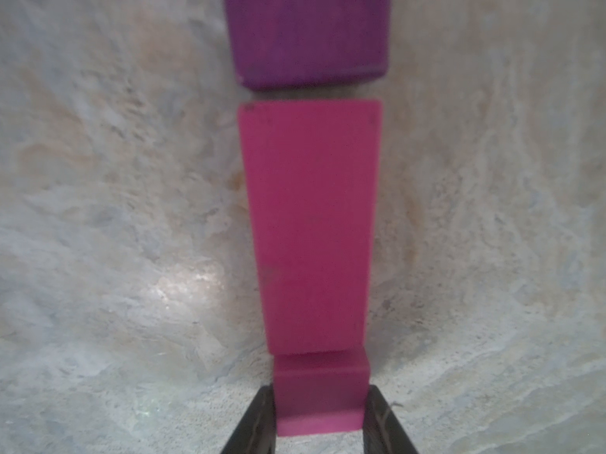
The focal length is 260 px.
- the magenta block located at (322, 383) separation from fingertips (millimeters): 17
